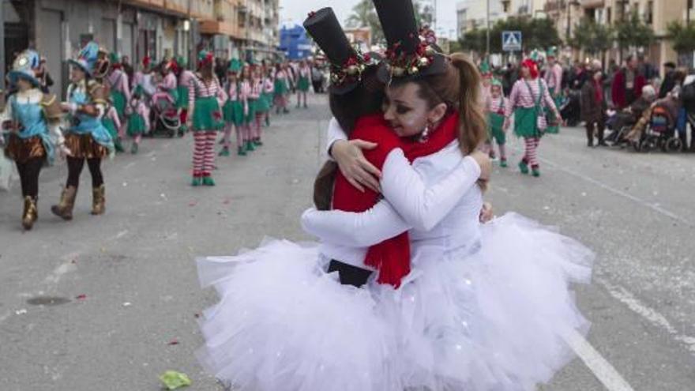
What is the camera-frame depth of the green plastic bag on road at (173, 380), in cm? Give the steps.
Edges: (160, 380), (191, 380)
Physical size across the line of sight ≈ 17.1 cm
Size in the image = 191 - 160 = 31 px
Focal length ≈ 1050 px
Distance = focal length * physical size / size in the image = 1050 * 17.1 / 31 = 579.2 cm
